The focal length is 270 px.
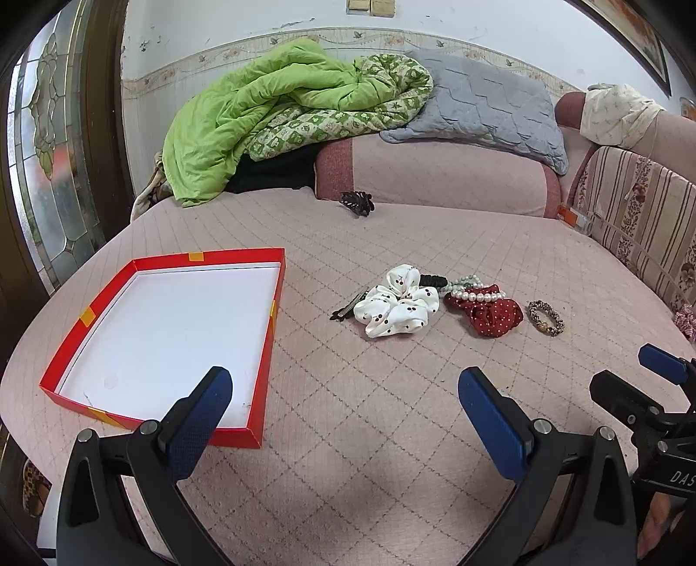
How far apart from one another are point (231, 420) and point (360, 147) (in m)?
0.68

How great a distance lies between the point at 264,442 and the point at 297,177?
2.284 ft

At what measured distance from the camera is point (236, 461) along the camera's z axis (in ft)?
0.50

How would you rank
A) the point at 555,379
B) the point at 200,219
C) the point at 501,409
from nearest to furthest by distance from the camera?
the point at 501,409
the point at 555,379
the point at 200,219

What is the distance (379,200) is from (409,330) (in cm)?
51.2

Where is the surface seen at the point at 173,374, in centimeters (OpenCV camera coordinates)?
(-15.9, 7.6, 20.2)

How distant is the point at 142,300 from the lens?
284mm

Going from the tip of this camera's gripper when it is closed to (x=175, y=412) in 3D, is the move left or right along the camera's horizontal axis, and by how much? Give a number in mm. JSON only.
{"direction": "left", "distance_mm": 56}

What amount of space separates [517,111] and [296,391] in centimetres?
96.3

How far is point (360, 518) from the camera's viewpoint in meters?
0.12

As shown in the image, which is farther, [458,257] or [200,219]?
[200,219]

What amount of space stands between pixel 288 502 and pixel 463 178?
770mm

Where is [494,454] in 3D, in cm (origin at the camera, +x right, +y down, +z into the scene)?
(5.0, 5.4, 6.7)

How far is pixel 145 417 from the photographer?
16.1 cm

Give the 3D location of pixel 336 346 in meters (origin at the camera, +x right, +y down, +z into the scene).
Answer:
(-0.010, 0.053, 0.255)

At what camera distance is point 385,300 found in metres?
0.27

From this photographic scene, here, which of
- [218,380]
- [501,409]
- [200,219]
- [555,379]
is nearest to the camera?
[501,409]

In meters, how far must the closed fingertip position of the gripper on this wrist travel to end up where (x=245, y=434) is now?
0.09

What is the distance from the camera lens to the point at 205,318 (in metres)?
0.27

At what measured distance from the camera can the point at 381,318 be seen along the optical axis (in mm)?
253

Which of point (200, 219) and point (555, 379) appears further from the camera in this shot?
point (200, 219)

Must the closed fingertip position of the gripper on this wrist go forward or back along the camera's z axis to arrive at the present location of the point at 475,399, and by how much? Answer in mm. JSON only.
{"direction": "back", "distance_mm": 43}

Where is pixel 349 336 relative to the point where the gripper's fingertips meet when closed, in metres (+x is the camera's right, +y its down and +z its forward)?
(0.004, 0.011, 0.137)

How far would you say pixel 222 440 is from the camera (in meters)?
0.15

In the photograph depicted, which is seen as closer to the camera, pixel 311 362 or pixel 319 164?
pixel 311 362

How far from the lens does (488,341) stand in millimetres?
260

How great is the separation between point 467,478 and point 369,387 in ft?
0.36
